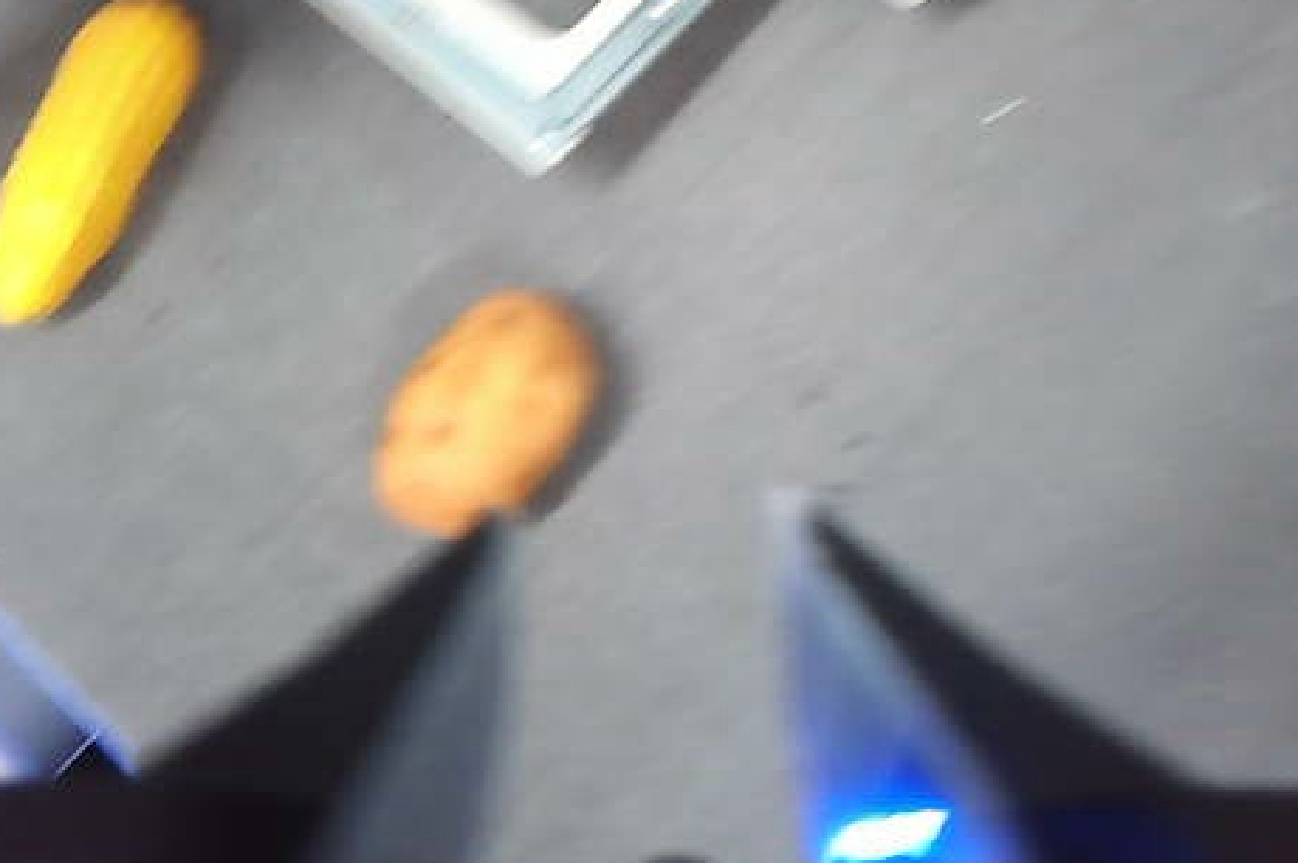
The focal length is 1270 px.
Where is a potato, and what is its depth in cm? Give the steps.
Position in the image: (489, 410)
Edge pixels: (400, 518), (572, 312)
Apparent size = sqrt((572 - 400)**2 + (518 - 312)**2) = 268 px
Real size ~ 9.4 cm
Distance from the camera = focal length * real size / apparent size = 1270 * 9.4 / 268 = 44.5 cm
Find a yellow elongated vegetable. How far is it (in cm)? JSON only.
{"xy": [125, 71], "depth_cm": 49.1}
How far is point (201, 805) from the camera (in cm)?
5.7
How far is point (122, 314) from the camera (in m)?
0.500
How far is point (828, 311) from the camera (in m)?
0.505
